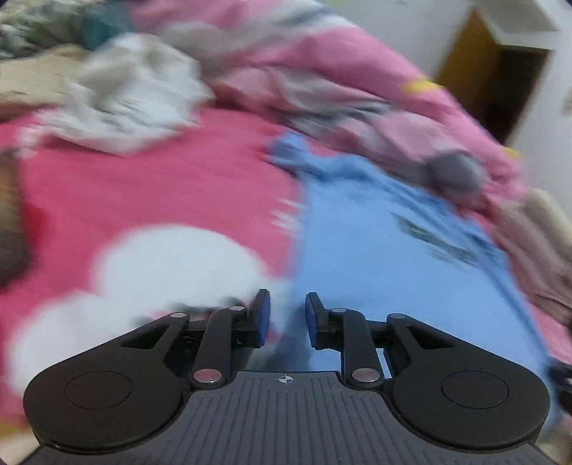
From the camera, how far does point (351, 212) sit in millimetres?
305

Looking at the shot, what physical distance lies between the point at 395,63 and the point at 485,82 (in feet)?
9.034

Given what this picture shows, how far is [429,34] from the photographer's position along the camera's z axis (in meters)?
1.770

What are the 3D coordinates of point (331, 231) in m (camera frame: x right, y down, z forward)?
(0.043, -0.005, 0.255)

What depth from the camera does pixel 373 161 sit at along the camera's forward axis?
550 mm

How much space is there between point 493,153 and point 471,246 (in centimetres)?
48.0

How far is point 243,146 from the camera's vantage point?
13.79 inches

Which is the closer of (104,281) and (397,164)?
(104,281)

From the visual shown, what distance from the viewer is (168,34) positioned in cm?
33.5

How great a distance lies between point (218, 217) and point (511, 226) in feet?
2.382

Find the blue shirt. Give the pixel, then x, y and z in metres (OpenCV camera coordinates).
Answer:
(375,258), at (0.087, 0.022, 0.254)

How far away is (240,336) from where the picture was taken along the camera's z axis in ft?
0.307

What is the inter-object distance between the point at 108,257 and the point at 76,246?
0.99 inches

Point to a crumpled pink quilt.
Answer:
(321,72)

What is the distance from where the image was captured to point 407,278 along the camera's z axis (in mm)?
250

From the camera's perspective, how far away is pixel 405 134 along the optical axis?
1.724ft

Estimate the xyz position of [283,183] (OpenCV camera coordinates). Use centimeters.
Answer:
(-0.4, -6.0, 30.5)

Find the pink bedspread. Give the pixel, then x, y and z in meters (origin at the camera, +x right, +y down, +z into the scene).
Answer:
[150, 186], at (-0.114, -0.041, 0.201)

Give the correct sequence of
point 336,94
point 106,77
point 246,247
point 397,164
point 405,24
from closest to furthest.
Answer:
point 246,247, point 106,77, point 336,94, point 397,164, point 405,24

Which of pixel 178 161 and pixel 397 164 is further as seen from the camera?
pixel 397 164
